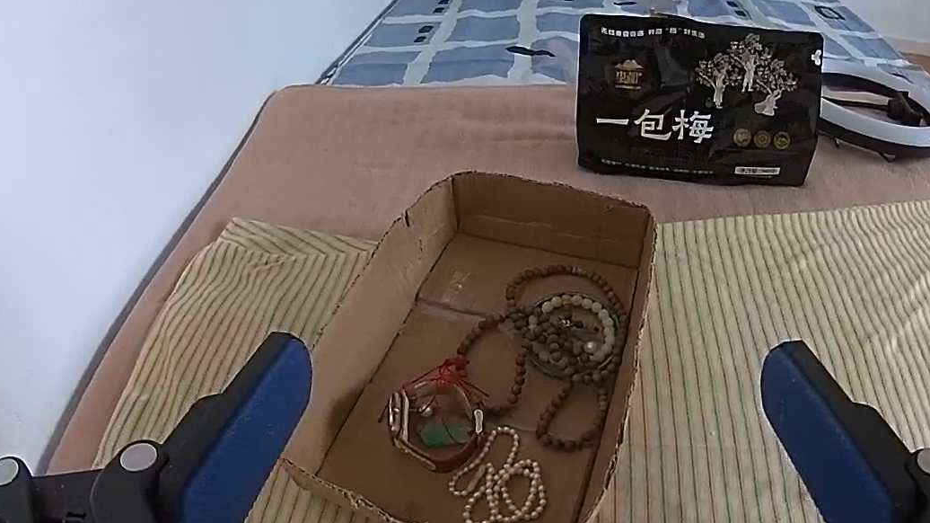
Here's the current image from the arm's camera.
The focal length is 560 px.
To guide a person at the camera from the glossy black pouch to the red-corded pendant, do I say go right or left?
Left

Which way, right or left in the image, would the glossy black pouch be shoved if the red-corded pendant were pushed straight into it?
Right

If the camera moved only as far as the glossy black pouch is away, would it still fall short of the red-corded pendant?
No

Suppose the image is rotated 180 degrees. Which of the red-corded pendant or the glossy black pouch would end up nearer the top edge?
The red-corded pendant

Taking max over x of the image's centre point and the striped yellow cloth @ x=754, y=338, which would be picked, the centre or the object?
The object

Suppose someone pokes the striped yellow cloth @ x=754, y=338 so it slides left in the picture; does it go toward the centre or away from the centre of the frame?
Toward the centre

